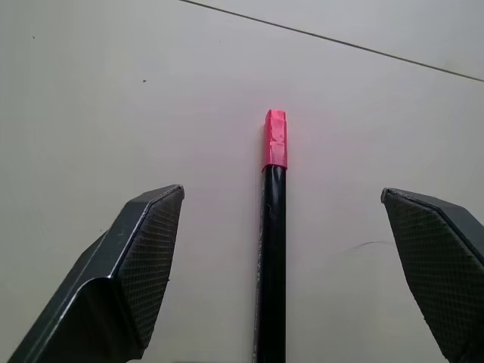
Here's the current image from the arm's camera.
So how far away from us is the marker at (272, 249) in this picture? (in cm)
11.6 centimetres
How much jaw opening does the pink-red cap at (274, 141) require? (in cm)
1.1 centimetres
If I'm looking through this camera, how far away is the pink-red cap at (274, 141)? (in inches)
5.4 inches
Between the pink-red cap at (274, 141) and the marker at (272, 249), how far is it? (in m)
0.050 metres
